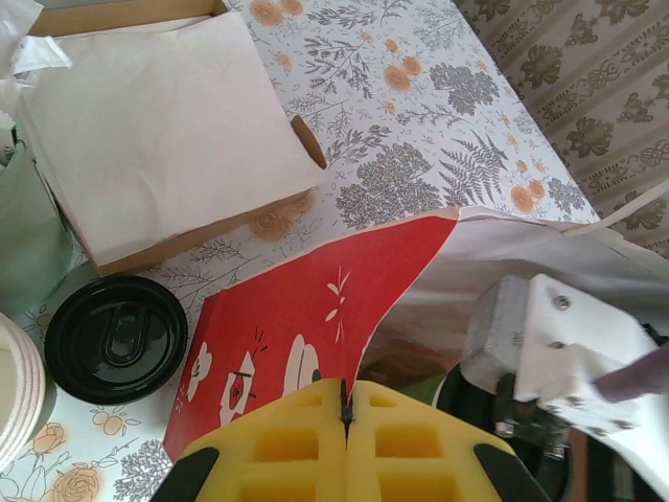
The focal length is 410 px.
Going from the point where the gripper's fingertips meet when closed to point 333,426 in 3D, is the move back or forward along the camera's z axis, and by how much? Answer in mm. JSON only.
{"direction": "back", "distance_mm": 23}

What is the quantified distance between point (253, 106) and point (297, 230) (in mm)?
124

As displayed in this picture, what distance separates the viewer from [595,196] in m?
0.686

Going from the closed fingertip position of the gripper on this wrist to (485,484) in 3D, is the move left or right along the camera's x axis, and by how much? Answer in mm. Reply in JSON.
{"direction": "right", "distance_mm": 18}

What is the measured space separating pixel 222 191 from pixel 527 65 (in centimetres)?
60.3

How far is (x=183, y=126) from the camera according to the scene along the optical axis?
1.114 feet

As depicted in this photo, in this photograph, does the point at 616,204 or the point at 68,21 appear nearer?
the point at 68,21

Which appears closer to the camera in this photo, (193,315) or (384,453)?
(384,453)

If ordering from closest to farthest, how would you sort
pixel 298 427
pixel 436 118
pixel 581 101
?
pixel 298 427 → pixel 436 118 → pixel 581 101

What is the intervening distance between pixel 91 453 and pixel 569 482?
299 mm

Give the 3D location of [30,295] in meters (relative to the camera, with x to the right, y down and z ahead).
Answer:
(-0.215, 0.031, 0.282)

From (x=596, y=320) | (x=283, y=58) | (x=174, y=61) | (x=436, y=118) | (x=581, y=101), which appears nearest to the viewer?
(x=596, y=320)

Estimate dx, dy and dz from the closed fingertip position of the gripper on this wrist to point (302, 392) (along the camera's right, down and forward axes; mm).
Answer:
(-9, -6, -11)

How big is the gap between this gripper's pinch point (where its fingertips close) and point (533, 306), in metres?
0.090

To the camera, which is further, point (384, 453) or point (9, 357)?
point (9, 357)

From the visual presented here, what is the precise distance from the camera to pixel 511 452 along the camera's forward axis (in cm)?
6.2

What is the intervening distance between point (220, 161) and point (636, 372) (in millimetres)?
312

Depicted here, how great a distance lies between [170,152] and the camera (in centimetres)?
32.6

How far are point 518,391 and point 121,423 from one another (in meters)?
0.286

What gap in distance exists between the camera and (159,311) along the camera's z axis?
12.43 inches

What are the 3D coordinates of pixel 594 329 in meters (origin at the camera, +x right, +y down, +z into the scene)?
(0.092, 0.028, 0.145)

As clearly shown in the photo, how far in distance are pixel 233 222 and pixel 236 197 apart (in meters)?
0.025

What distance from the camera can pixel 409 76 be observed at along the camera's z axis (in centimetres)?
55.1

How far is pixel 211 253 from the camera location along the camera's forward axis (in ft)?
1.200

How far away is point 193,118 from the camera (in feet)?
1.136

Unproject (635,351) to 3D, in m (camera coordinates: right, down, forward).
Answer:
(0.107, 0.036, 0.145)

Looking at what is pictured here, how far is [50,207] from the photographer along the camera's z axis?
0.805 ft
